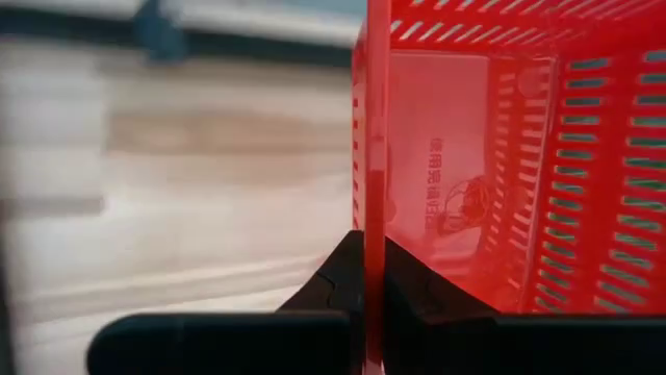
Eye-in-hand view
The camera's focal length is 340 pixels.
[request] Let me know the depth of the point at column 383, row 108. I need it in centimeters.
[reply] approximately 7.2 centimetres
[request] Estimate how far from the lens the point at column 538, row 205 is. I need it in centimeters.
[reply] approximately 20.1 centimetres
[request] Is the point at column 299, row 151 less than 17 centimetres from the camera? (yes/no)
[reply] no
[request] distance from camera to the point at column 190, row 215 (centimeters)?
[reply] approximately 25.5 centimetres
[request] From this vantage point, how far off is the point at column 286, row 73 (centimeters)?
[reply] approximately 27.1 centimetres
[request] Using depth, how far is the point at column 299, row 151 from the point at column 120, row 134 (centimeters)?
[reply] approximately 12.9 centimetres
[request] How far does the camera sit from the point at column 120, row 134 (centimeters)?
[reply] approximately 23.0 centimetres
